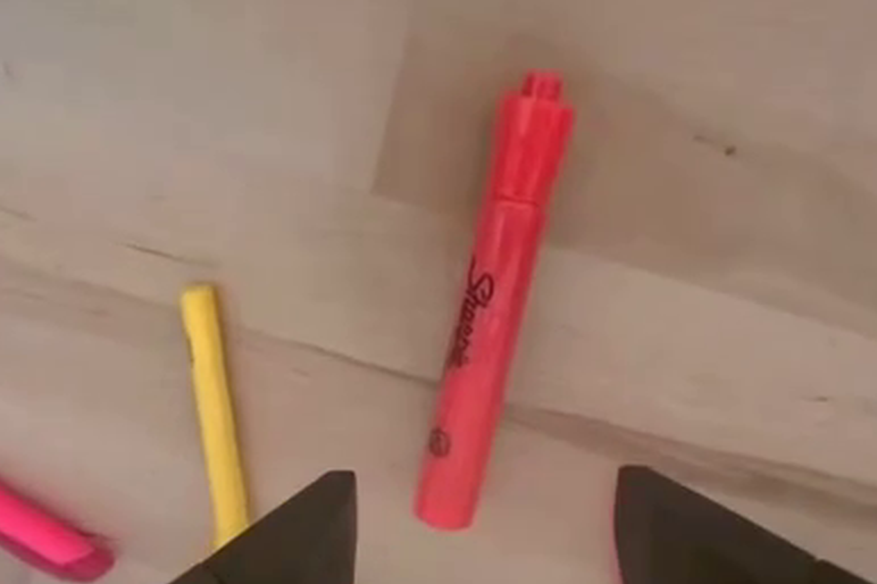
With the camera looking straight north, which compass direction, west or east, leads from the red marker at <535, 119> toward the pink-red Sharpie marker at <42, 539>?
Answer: west
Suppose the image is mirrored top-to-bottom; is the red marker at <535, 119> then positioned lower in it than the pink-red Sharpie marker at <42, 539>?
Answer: yes
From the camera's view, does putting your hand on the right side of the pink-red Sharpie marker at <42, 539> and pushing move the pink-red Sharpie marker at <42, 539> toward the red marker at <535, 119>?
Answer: no
